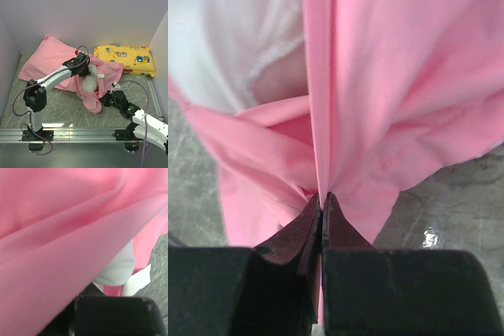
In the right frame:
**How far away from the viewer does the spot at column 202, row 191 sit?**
Somewhere near 387 millimetres.

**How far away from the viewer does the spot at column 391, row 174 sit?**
Somewhere near 192 millimetres.

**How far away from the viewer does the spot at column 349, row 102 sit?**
Somewhere near 113 millimetres.

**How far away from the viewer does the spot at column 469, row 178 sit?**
Somewhere near 196 millimetres.

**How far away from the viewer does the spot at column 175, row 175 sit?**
Somewhere near 431 millimetres.

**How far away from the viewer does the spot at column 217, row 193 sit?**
Somewhere near 367 millimetres.

